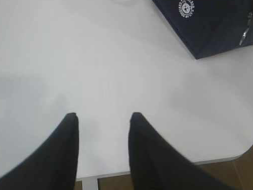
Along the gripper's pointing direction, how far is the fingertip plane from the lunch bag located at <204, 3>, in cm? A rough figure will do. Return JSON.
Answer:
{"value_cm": 28}
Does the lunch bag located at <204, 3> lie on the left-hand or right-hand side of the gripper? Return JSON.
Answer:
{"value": "right"}
